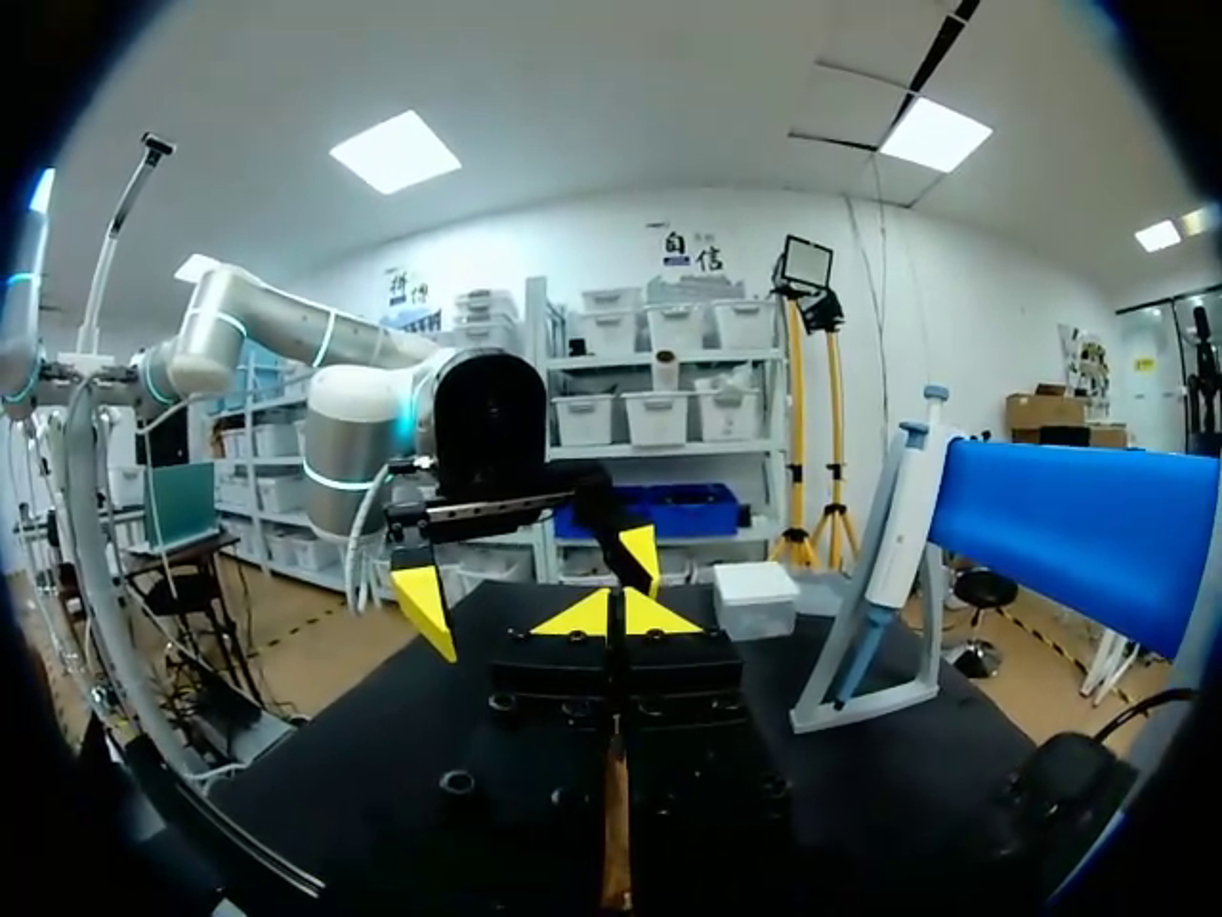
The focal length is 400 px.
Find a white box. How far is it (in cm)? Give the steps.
Pixel: (583, 415)
Edge pixels: (583, 395), (585, 443)
Apparent size = sqrt((585 - 583)^2 + (443 - 395)^2) = 48 px
Real size ≈ 22.3 cm
Depth = focal length * real size / apparent size = 400 * 22.3 / 48 = 185.8 cm
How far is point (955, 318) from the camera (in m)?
2.050
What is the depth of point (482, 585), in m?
0.700
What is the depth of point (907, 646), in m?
0.360
